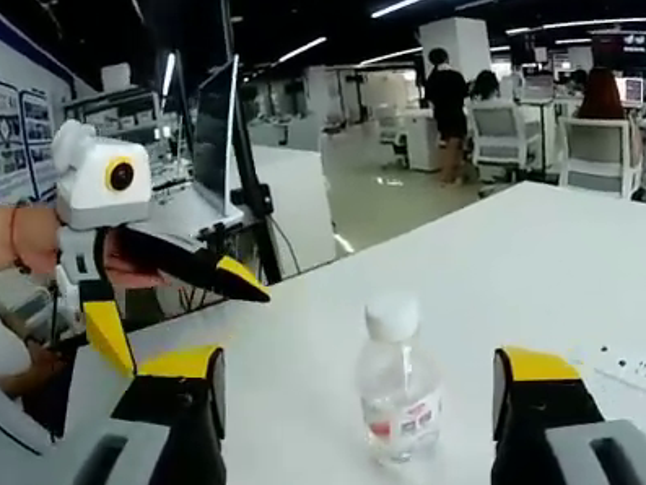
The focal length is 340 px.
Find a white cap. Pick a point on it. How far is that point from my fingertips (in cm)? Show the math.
Where the fingertips would meet: pixel (380, 336), depth ≈ 12.8 cm
White cap: pixel (392, 313), depth ≈ 19.0 cm
Ahead = object depth − fingertip depth = 19.0 − 12.8 = 6.2 cm
Right of the fingertips ≈ 1.2 cm
Down from the fingertips ≈ 1.2 cm
Distance = √(ahead² + right² + down²) = √(6.2² + 1.2² + 1.2²) = 6.4 cm
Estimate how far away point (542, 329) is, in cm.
36.5
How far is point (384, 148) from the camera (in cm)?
499.9
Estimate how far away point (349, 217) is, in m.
3.167
